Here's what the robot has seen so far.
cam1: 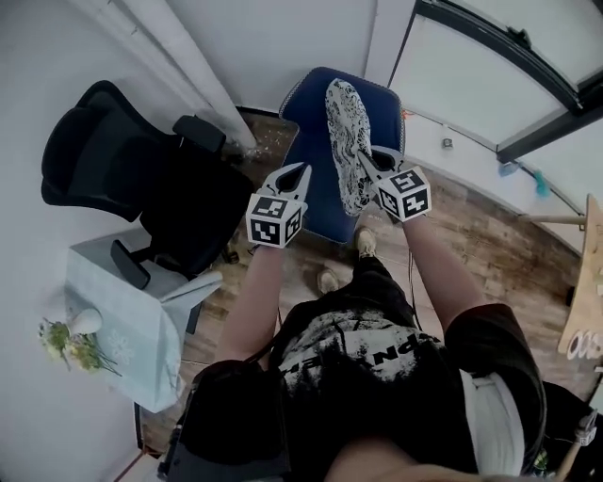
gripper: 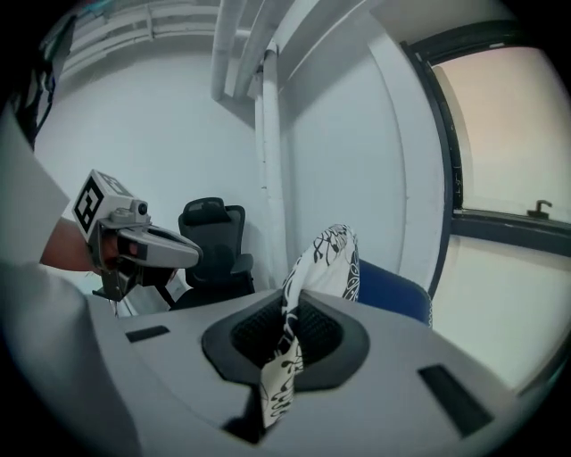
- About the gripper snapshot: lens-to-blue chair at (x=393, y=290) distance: 24.1 cm
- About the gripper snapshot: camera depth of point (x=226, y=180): 105.9 cm
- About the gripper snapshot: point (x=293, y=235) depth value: 101.3 cm
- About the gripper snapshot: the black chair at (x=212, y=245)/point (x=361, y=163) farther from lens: the black chair at (x=212, y=245)
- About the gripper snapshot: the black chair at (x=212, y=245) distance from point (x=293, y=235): 60.2 cm
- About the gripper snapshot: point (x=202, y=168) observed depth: 95.2 cm
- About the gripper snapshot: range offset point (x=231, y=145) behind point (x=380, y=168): 64.2 cm
